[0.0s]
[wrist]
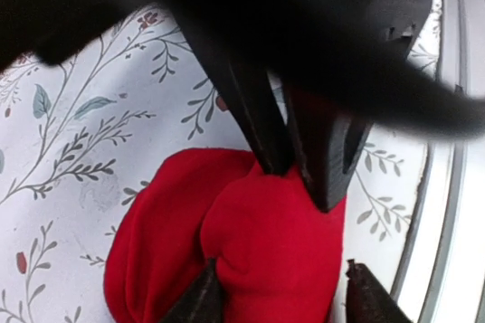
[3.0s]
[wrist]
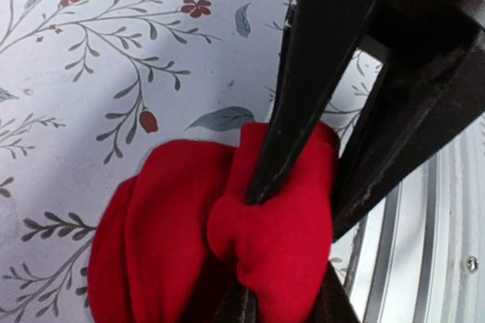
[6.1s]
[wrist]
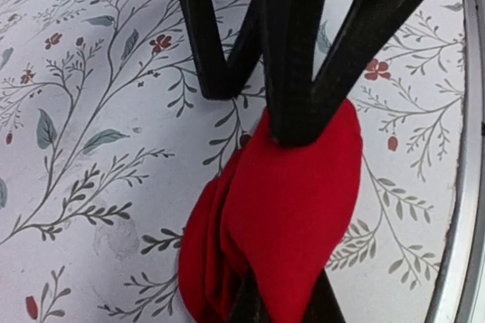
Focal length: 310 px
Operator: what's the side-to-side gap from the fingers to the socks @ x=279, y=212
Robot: left: 0.2 centimeters
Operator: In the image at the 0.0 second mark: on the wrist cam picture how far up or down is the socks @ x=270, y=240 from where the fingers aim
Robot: up: 2.3 centimeters
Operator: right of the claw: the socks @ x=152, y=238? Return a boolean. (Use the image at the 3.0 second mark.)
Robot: false
